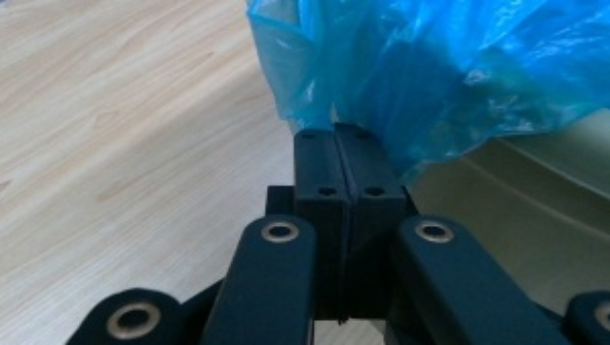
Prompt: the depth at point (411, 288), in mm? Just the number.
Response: 70

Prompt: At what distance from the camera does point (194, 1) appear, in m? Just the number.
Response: 0.399

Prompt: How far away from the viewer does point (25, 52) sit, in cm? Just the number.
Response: 34.9

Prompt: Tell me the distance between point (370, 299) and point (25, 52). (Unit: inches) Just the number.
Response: 14.9

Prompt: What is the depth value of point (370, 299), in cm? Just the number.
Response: 8.6

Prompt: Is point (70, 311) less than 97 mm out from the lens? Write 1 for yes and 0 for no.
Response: 0

